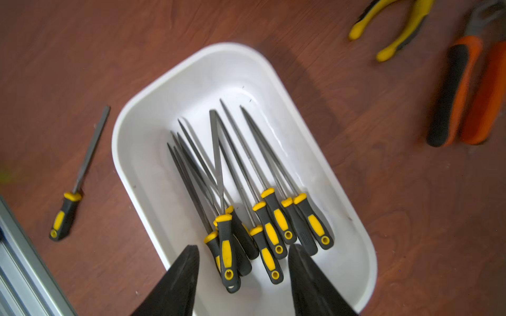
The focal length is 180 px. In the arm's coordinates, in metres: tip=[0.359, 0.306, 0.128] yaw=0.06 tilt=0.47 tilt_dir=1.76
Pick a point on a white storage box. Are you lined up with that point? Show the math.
White storage box: at (227, 71)
Going straight down, the gripper lands at: (253, 203)
Offset right in the image ≈ -0.027 m
Offset up in the image ≈ 0.132 m
Image right, in the arm's axes = (cos(yaw), sin(yaw)) = (cos(0.06), sin(0.06)) = (0.998, 0.060)
Image up, in the arm's axes = (-sin(yaw), cos(yaw)) = (-0.060, 0.998)
Move = offset right · image right + offset up · image up = -0.027 · (0.998, 0.060) + 0.132 · (-0.060, 0.998) = (-0.035, 0.130) m
New position = tip + move = (0.359, 0.306) + (-0.035, 0.130) = (0.324, 0.436) m
Distance to move = √((-0.035)² + 0.130²) = 0.135 m
Lined up (within 0.02 m)? 0.135 ≥ 0.02, so no
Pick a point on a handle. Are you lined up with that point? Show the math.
Handle: at (450, 112)
Going straight down, the gripper lands at: (253, 203)
Offset right in the image ≈ 0.197 m
Offset up in the image ≈ 0.093 m
Image right, in the arm's axes = (cos(yaw), sin(yaw)) = (cos(0.06), sin(0.06)) = (0.998, 0.060)
Image up, in the arm's axes = (-sin(yaw), cos(yaw)) = (-0.060, 0.998)
Move = offset right · image right + offset up · image up = 0.197 · (0.998, 0.060) + 0.093 · (-0.060, 0.998) = (0.191, 0.105) m
New position = tip + move = (0.359, 0.306) + (0.191, 0.105) = (0.550, 0.411) m
Distance to move = √(0.191² + 0.105²) = 0.218 m
Lined up (within 0.02 m)? 0.218 ≥ 0.02, so no
